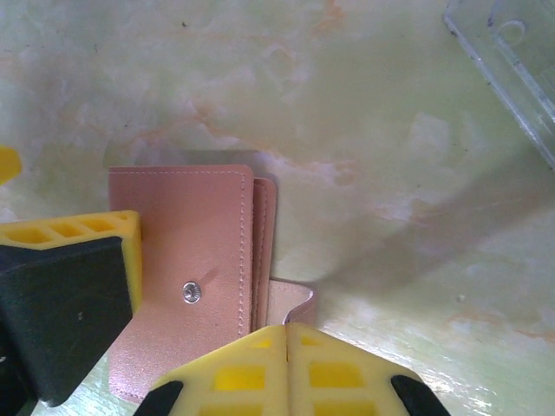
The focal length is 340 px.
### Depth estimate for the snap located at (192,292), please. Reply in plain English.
Roughly 14.3 cm from the viewpoint.

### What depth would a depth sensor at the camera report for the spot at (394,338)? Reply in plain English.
Depth: 12.3 cm.

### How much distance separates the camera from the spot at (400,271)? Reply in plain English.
Roughly 12.0 cm.

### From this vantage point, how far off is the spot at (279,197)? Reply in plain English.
That's 13.5 cm.

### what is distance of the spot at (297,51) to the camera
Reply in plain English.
Roughly 12.8 cm.

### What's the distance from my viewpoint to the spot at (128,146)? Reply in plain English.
Depth: 16.2 cm.

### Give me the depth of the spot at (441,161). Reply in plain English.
11.3 cm or so.

